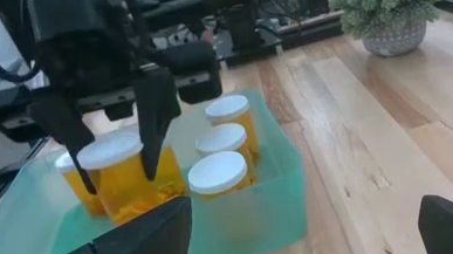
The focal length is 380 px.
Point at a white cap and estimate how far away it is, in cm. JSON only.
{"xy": [218, 171], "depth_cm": 27.5}
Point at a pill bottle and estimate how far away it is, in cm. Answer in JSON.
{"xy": [228, 109], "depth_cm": 36.7}
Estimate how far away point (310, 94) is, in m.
0.52
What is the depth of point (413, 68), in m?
0.51
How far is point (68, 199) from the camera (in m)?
0.40
